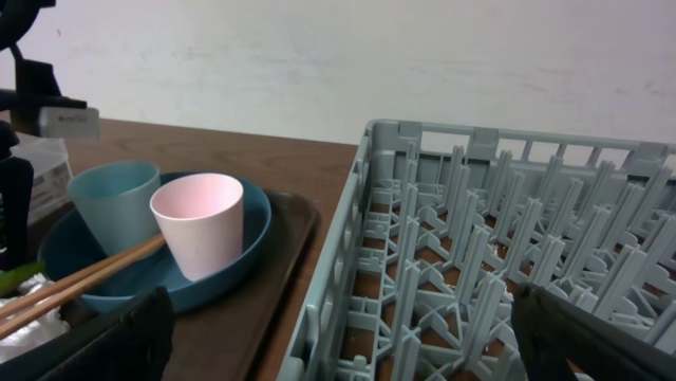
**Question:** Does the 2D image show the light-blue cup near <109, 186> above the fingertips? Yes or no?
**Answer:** Yes.

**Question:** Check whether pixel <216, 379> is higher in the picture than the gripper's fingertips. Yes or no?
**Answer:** No.

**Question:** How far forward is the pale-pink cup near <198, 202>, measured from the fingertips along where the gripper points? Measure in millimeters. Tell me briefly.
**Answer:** It's 217 mm.

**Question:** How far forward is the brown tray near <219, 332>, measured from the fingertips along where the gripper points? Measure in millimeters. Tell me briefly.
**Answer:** It's 135 mm.

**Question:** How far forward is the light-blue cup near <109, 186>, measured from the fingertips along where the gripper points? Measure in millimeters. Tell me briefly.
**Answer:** It's 232 mm.

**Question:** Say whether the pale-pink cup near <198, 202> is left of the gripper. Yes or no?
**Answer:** yes

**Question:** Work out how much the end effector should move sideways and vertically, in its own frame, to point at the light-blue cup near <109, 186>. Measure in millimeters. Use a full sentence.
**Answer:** The gripper should go 224 mm to the left and 66 mm down.

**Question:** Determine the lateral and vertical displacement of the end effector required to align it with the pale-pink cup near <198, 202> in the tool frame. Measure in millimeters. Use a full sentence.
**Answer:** Move the gripper 131 mm to the left and 75 mm down.

